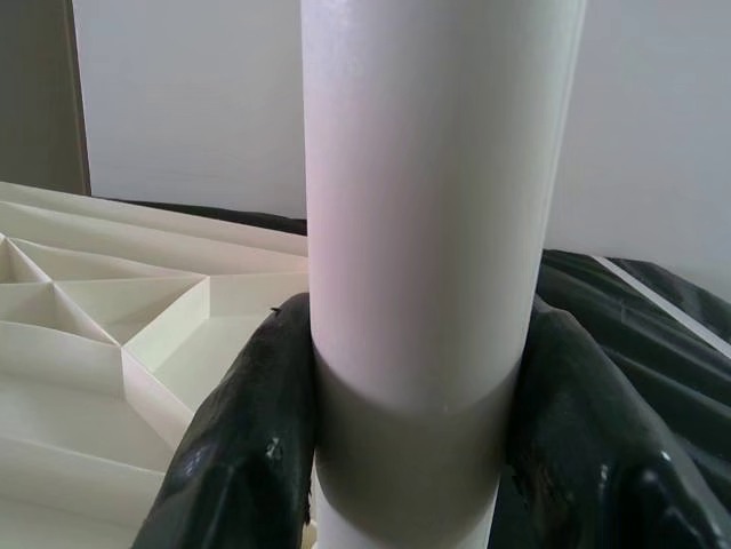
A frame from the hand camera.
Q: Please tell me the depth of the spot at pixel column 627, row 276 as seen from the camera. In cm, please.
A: Along the camera's viewing axis, the spot at pixel column 627, row 276 is 49.2 centimeters out.
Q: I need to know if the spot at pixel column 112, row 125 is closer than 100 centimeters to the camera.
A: Yes
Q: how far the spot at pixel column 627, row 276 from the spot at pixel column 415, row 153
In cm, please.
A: The vector from the spot at pixel column 627, row 276 to the spot at pixel column 415, row 153 has a length of 51.6 centimeters.
